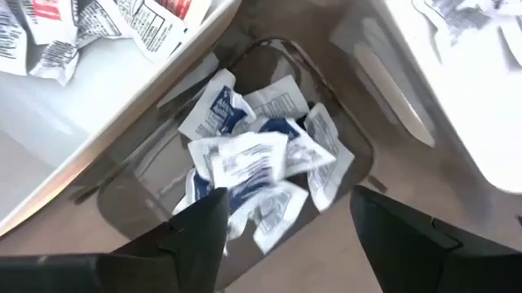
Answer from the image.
Taken left-right from the claw, the dark grey plastic bin @ (130, 196) is located 10 centimeters to the left.
Taken left-right from the claw, the white printed paper packet @ (245, 159) is located 2 centimeters to the left.
To point right at the dark grey plastic bin @ (130, 196), the image-frame shift for the gripper is down.
